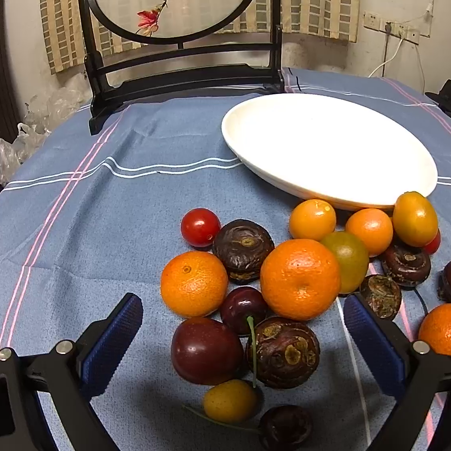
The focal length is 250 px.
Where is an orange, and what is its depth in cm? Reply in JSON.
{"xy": [299, 274], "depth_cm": 11.7}
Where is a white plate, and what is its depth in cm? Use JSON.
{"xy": [337, 151], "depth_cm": 27.1}
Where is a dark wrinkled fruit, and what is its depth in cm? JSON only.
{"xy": [288, 351], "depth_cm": 11.3}
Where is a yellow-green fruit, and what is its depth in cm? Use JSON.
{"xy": [230, 402], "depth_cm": 9.7}
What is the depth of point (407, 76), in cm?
87.7
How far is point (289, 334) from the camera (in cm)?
11.9
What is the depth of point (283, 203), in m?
0.21
